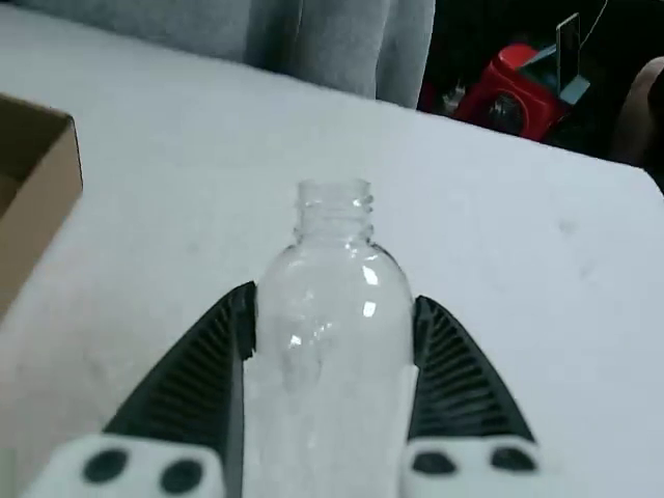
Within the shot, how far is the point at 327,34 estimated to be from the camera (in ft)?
1.51

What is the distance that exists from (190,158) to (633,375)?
35.9 centimetres

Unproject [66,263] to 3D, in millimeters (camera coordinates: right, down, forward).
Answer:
(-152, 8, 262)

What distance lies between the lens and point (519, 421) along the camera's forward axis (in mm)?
86

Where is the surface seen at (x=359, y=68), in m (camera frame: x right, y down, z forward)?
(0.020, -0.187, 0.486)

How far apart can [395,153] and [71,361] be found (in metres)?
0.31

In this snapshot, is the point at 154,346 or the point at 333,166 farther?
the point at 333,166

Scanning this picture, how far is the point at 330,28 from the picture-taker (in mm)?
454

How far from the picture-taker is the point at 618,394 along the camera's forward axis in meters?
0.32

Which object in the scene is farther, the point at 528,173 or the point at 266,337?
the point at 528,173

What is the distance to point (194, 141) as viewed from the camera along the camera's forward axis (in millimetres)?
364

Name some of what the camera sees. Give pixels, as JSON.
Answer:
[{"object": "clear bottle", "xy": [333, 276]}]

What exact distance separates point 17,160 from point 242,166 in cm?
14.4

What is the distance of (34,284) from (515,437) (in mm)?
253

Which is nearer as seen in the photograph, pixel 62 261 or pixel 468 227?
pixel 62 261

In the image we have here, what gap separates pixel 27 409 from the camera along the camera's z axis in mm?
209

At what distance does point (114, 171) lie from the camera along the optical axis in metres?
0.32

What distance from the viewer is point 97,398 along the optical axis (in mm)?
220
